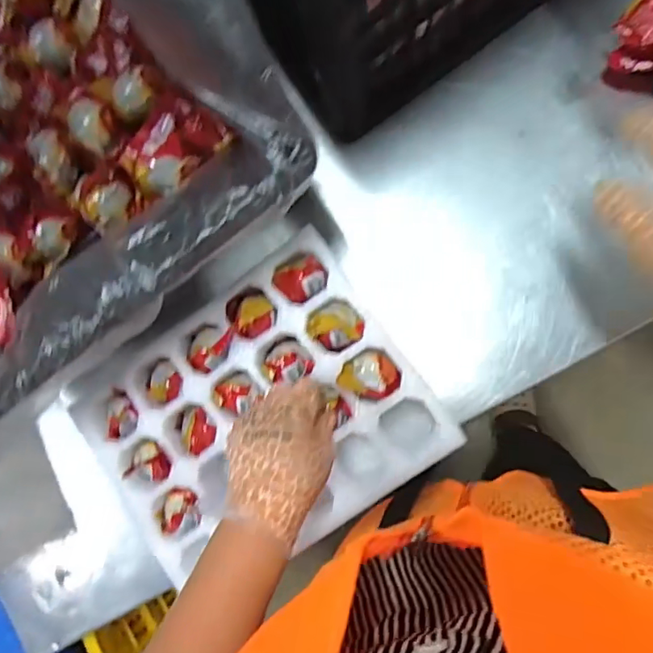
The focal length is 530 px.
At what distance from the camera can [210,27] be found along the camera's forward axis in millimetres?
327

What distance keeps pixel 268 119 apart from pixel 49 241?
263mm

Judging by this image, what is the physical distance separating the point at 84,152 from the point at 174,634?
0.406 m

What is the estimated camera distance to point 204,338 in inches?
19.62

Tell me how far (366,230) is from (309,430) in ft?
0.881

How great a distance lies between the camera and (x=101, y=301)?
0.396m

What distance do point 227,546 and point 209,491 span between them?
12.9cm

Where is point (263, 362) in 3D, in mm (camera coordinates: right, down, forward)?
(-58, 33, 483)

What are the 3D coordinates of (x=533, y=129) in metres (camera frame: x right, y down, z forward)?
(0.201, -0.191, 0.531)

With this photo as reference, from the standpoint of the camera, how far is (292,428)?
0.395m

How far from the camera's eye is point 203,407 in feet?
1.587

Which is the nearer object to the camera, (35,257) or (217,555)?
(217,555)

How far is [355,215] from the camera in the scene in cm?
58.6

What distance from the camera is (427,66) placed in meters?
0.522

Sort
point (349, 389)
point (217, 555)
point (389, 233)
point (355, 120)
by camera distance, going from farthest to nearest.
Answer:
point (389, 233)
point (355, 120)
point (349, 389)
point (217, 555)

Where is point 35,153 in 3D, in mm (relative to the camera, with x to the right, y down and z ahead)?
(-259, -153, 469)

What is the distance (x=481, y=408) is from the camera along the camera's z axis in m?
0.538

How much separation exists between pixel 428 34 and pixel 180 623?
522 millimetres

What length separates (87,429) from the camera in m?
0.507

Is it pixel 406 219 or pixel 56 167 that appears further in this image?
pixel 406 219

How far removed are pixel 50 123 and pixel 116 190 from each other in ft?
0.293

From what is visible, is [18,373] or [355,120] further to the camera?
[355,120]

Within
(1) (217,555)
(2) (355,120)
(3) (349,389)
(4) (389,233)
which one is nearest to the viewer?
(1) (217,555)
